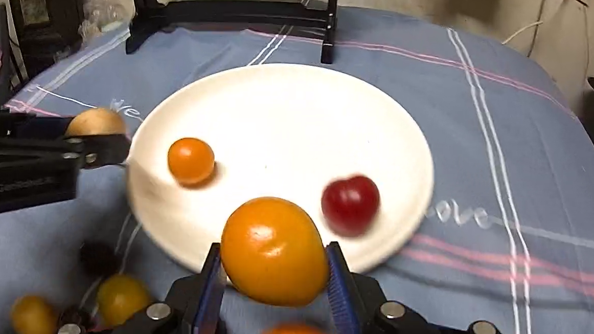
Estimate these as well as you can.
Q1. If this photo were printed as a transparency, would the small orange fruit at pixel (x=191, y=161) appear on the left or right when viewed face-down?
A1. right

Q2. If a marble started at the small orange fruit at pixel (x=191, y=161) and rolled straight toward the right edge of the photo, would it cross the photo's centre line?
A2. yes

